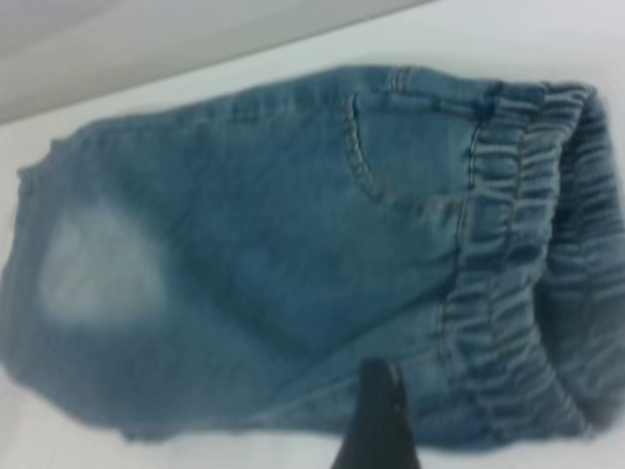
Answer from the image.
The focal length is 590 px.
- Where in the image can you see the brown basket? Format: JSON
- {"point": null}
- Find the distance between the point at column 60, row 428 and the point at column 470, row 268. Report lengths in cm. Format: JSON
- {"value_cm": 36.6}
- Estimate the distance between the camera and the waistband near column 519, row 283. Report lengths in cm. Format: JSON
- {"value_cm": 25.2}
